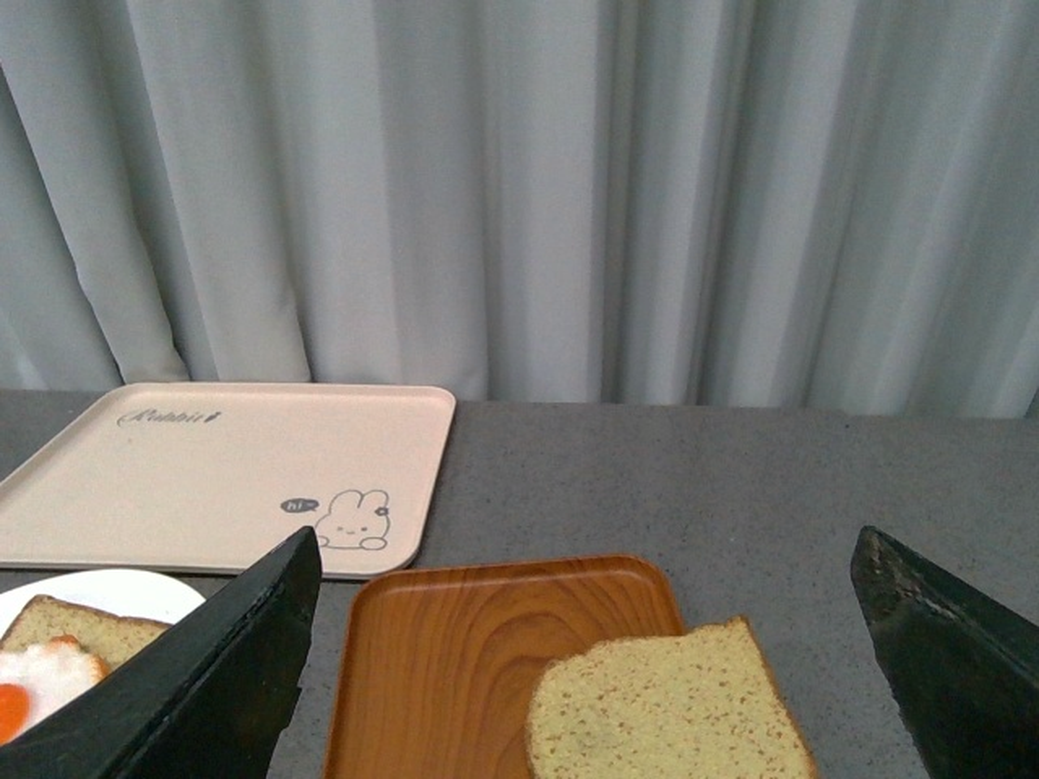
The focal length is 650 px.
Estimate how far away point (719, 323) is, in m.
0.68
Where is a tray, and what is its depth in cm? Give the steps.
Location: (174, 477)
Edges: (15, 472), (434, 484)
Span in the image = sqrt((434 - 15)^2 + (484 - 472)^2) = 419 px
Physical span: about 37.9 cm
Depth = focal length * physical span / span in the image = 650 * 37.9 / 419 = 58.8 cm
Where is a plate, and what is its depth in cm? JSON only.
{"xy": [117, 591], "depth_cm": 43.8}
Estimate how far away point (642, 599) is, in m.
0.45
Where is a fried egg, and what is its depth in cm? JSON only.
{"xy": [41, 677], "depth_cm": 36.4}
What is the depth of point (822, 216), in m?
0.59
